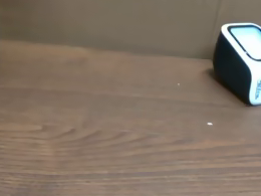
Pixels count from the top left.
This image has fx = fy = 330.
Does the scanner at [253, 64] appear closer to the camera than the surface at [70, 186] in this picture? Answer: no
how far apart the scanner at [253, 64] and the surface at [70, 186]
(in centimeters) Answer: 31.3cm
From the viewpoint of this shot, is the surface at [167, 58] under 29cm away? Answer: no
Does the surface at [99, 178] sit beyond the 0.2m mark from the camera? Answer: yes
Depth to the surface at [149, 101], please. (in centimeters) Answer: 47.2cm
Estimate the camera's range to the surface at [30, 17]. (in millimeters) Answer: 602mm
